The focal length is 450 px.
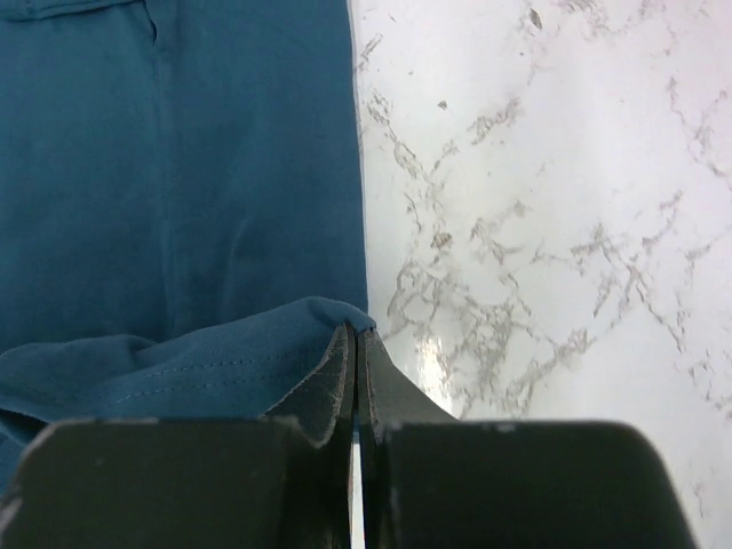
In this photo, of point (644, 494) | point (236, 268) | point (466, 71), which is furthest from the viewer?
point (466, 71)

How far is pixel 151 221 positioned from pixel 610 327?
0.267 m

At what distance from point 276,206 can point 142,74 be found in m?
0.109

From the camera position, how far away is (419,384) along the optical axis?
251mm

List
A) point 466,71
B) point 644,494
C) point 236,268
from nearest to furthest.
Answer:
1. point 644,494
2. point 236,268
3. point 466,71

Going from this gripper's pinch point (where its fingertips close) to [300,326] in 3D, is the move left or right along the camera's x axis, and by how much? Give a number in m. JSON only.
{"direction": "left", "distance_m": 0.023}

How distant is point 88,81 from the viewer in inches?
9.92

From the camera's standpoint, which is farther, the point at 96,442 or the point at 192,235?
the point at 192,235

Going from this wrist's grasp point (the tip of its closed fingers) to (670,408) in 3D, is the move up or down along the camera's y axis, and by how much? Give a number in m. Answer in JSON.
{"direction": "down", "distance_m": 0.055}

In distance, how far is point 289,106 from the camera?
0.255 m

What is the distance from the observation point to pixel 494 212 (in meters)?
0.261

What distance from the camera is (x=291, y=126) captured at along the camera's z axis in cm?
25.5

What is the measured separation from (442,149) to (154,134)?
165 millimetres

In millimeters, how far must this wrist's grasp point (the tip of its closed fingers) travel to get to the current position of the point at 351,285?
103

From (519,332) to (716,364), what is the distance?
0.115 meters

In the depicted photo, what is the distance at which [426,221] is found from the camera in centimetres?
26.0

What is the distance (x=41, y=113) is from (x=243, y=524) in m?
0.302

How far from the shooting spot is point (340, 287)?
0.819 ft

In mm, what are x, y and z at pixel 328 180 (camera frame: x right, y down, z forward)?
(-20, -55, 256)

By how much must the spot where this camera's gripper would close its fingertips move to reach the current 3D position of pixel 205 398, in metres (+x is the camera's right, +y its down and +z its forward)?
(-0.066, 0.032, 0.042)

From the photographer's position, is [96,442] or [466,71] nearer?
[96,442]

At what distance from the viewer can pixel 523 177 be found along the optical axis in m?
0.263

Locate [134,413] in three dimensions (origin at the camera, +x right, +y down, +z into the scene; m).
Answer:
(-0.106, 0.064, 0.205)

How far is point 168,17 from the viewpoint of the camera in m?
0.258

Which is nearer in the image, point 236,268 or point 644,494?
point 644,494

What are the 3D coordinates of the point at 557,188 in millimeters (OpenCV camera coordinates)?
(114, -51, 262)

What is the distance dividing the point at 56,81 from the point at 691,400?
40.4 centimetres
